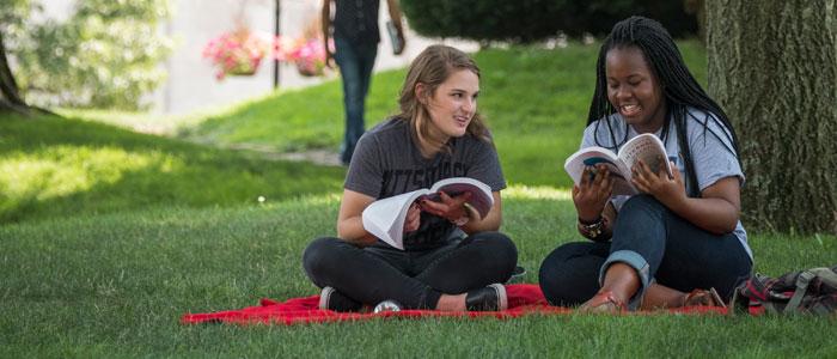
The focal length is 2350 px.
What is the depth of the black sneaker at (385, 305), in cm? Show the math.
Edge pixels: (372, 311), (402, 309)
Physical span across the view ≈ 9.8 cm
Span in pixels = √((402 - 372)² + (311 - 309)²) = 30 px
Distance from the camera = focal length × physical span / span in pixels = 2350 × 9.8 / 30 = 767.7 cm
